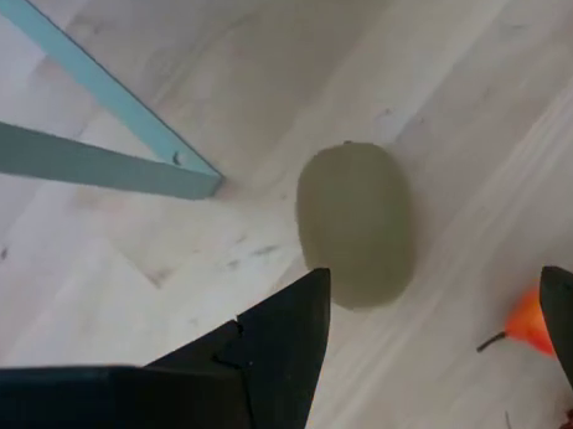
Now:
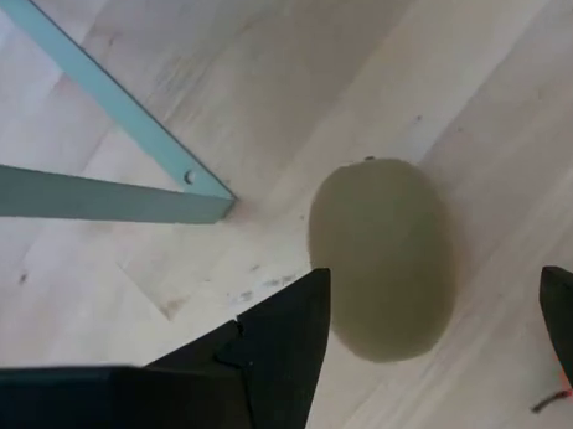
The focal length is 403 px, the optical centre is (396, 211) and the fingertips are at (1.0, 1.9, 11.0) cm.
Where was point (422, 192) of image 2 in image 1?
[392, 174]
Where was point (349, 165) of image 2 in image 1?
[331, 147]
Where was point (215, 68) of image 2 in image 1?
[201, 63]
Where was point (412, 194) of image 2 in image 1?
[382, 172]
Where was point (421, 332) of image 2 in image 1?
[389, 289]
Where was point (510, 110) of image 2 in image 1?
[462, 106]
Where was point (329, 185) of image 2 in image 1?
[310, 166]
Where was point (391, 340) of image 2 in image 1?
[366, 294]
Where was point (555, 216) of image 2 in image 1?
[498, 193]
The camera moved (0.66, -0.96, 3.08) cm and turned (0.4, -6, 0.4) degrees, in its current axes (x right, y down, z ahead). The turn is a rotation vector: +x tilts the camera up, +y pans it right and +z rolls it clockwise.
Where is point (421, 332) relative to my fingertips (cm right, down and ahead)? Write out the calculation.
In image 1: (389, 289)
Lens distortion: small
With the camera's turn undone = (389, 289) rotated by (-0.4, 6, -0.4) degrees = (432, 292)
Parallax in y = 292 - 332 = -40 px
Pixels from centre = 292 - 211 = 81 px
Depth = (focal length * move down - pixels from centre * move ahead) / parallax = (403 * (-0.96) - 81 * 3.08) / (-40) = (-386.88 - 249.48) / (-40) = -636.36 / (-40) = 15.9 cm
Right of the camera = (x - centre x) * depth / focal length = (421 - 396) * 15.9 / 403 = 1.0 cm
Down from the camera = (y - centre y) * depth / focal length = (332 - 211) * 15.9 / 403 = 4.8 cm
Offset = (right, down, depth) - fingertips = (1.0, 4.8, 15.9) - (1.0, 1.9, 11.0) = (0.0, 2.9, 4.9) cm
Is that point where the fingertips would close? no
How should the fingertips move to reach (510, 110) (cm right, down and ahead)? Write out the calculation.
In image 1: (462, 106)
Lens distortion: small
With the camera's turn undone = (462, 106) rotated by (-0.4, 6, -0.4) degrees = (505, 106)
Parallax in x = 505 - 510 = -5 px, too small to triangulate
Depth: about 16.0 cm
Right of the camera = (x - centre x) * depth / focal length = (510 - 396) * 16.0 / 403 = 4.5 cm
Down from the camera = (y - centre y) * depth / focal length = (110 - 211) * 16.0 / 403 = -4.0 cm
Offset = (right, down, depth) - fingertips = (4.5, -4.0, 16.0) - (1.0, 1.9, 11.0) = (3.5, -5.9, 5.0) cm
Is that point where the fingertips would close? no
